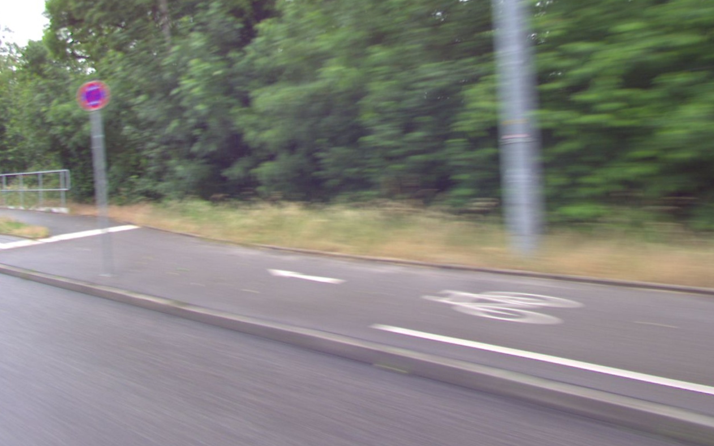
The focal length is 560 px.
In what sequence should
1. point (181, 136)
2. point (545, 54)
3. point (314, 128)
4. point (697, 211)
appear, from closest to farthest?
point (545, 54) → point (697, 211) → point (314, 128) → point (181, 136)

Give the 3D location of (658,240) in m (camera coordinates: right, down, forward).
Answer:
(3.47, 0.19, 6.89)

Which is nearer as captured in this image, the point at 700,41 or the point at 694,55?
the point at 700,41

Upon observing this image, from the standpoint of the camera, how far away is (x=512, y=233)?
7.96m

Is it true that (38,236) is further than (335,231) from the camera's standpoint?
Yes

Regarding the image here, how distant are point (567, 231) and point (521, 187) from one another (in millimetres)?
940

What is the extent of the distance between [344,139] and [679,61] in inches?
257

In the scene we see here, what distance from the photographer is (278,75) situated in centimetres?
1503

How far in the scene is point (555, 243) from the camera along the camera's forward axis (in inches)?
305

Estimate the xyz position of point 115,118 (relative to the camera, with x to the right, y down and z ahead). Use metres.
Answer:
(-7.91, -3.31, 17.70)

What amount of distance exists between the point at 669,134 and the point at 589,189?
4.35 feet

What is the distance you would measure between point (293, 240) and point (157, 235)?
412 cm

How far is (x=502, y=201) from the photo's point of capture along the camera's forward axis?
926 centimetres

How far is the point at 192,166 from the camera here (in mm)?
14575

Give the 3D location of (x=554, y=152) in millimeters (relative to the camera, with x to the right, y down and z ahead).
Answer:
(2842, -1004, 8395)

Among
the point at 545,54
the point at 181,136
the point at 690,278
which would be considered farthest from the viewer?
the point at 181,136

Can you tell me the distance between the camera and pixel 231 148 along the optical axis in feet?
50.6

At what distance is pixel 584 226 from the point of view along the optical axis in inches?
377

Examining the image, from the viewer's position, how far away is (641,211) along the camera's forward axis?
8073mm

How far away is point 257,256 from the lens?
30.2 ft

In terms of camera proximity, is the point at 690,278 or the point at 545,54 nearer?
the point at 690,278

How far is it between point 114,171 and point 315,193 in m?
8.41

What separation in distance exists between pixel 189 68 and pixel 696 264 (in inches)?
496
